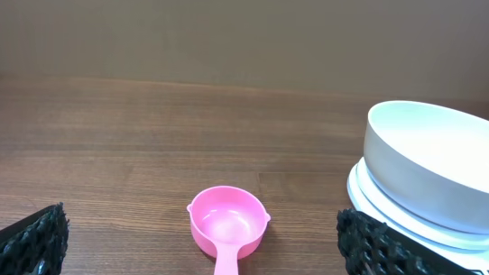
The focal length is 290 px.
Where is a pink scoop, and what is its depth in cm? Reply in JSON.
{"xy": [230, 217], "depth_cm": 30.7}
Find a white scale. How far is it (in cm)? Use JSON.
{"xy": [468, 249], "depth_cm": 26.6}
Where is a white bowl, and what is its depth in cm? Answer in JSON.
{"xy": [430, 144], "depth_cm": 35.7}
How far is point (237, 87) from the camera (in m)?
0.617
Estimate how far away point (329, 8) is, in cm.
54.6
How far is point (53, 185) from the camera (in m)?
0.337
